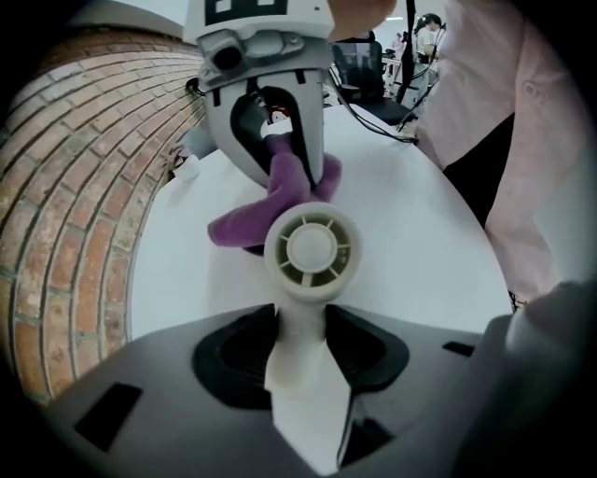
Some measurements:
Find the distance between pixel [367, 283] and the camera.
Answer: That's 11.2 cm.
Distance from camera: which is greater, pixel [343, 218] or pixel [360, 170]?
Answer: It's pixel [360, 170].
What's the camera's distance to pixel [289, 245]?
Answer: 10.3 cm, roughly.
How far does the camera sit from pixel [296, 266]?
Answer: Around 10.4 cm.
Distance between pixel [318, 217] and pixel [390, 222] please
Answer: Somewhere around 8.1 cm.
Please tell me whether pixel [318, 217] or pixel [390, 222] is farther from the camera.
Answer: Pixel [390, 222], by depth.
